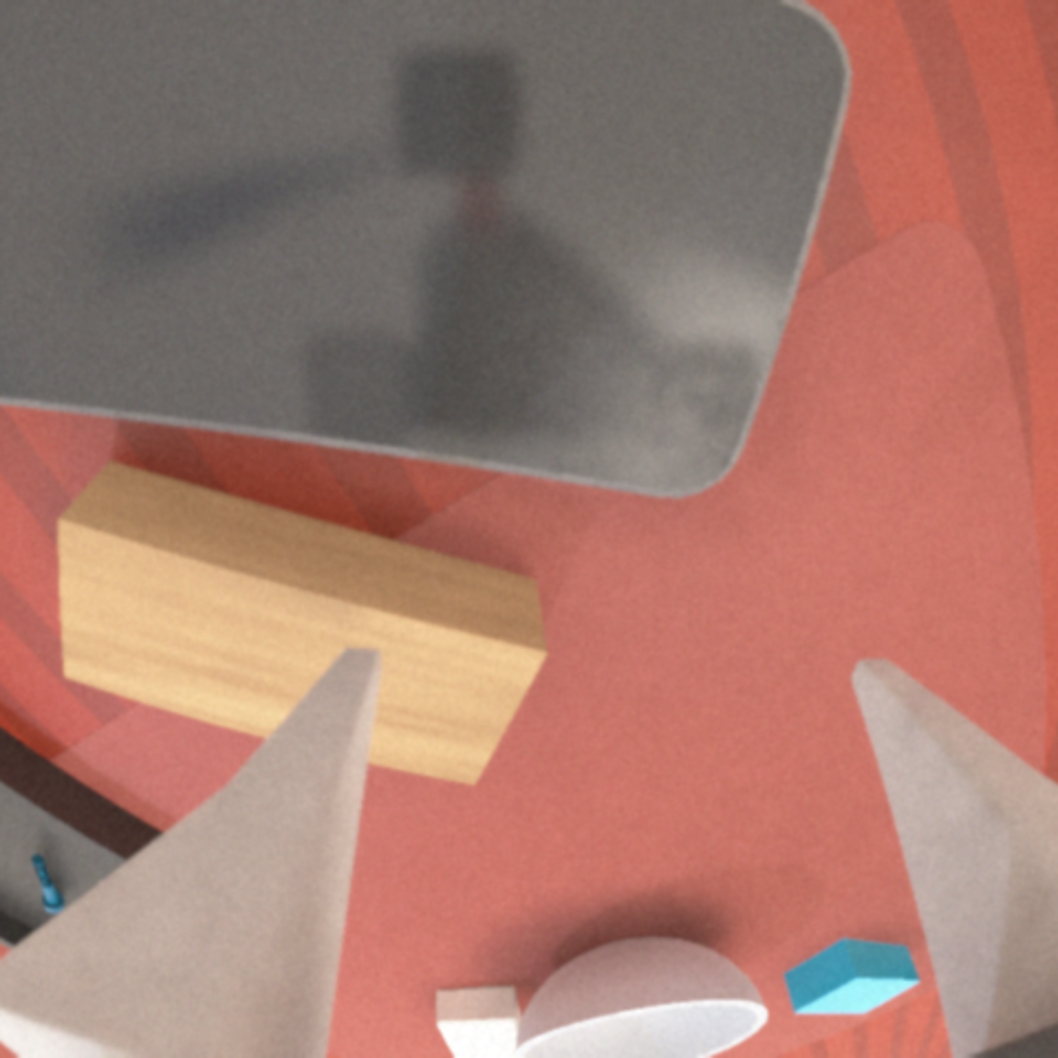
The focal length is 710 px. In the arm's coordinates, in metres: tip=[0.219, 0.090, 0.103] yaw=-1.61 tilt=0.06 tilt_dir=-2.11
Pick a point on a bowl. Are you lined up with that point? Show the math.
Bowl: at (635, 988)
Going straight down, the gripper lands at: (602, 558)
Gap right in the image ≈ 0.027 m
Gap up in the image ≈ -0.125 m
Image right, in the arm's axes = (cos(yaw), sin(yaw)) = (cos(-1.61), sin(-1.61)) = (-0.039, -0.999)
Image up, in the arm's axes = (-sin(yaw), cos(yaw)) = (0.999, -0.039)
Move = gap right · image right + gap up · image up = 0.027 · (-0.039, -0.999) + (-0.125) · (0.999, -0.039) = (-0.126, -0.022) m
New position = tip + move = (0.219, 0.090) + (-0.126, -0.022) = (0.093, 0.068) m
Length of the move = √((-0.126)² + (-0.022)²) = 0.128 m
Lined up (within 0.02 m)? 0.128 ≥ 0.02, so no
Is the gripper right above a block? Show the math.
Block: at (283, 611)
Going straight down, the gripper lands at: (602, 558)
Gap right in the image ≈ -0.049 m
Gap up in the image ≈ 0.002 m
Image right, in the arm's axes = (cos(yaw), sin(yaw)) = (cos(-1.61), sin(-1.61)) = (-0.039, -0.999)
Image up, in the arm's axes = (-sin(yaw), cos(yaw)) = (0.999, -0.039)
Move = gap right · image right + gap up · image up = -0.049 · (-0.039, -0.999) + 0.002 · (0.999, -0.039) = (0.004, 0.049) m
New position = tip + move = (0.219, 0.090) + (0.004, 0.049) = (0.223, 0.139) m
Length of the move = √(0.004² + 0.049²) = 0.049 m
Lined up (within 0.02 m)? 0.049 ≥ 0.02, so no
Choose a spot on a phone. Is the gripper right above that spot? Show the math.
Phone: at (333, 217)
Going straight down, the gripper lands at: (602, 558)
Gap right in the image ≈ -0.041 m
Gap up in the image ≈ 0.054 m
Image right, in the arm's axes = (cos(yaw), sin(yaw)) = (cos(-1.61), sin(-1.61)) = (-0.039, -0.999)
Image up, in the arm's axes = (-sin(yaw), cos(yaw)) = (0.999, -0.039)
Move = gap right · image right + gap up · image up = -0.041 · (-0.039, -0.999) + 0.054 · (0.999, -0.039) = (0.056, 0.039) m
New position = tip + move = (0.219, 0.090) + (0.056, 0.039) = (0.275, 0.129) m
Length of the move = √(0.056² + 0.039²) = 0.068 m
Lined up (within 0.02 m)? 0.068 ≥ 0.02, so no
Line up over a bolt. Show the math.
Bolt: at (51, 893)
Going straight down, the gripper lands at: (602, 558)
Gap right in the image ≈ -0.147 m
Gap up in the image ≈ -0.125 m
Image right, in the arm's axes = (cos(yaw), sin(yaw)) = (cos(-1.61), sin(-1.61)) = (-0.039, -0.999)
Image up, in the arm's axes = (-sin(yaw), cos(yaw)) = (0.999, -0.039)
Move = gap right · image right + gap up · image up = -0.147 · (-0.039, -0.999) + (-0.125) · (0.999, -0.039) = (-0.119, 0.152) m
New position = tip + move = (0.219, 0.090) + (-0.119, 0.152) = (0.100, 0.242) m
Length of the move = √((-0.119)² + 0.152²) = 0.193 m
Lined up already (within 0.02 m)? 0.193 ≥ 0.02, so no
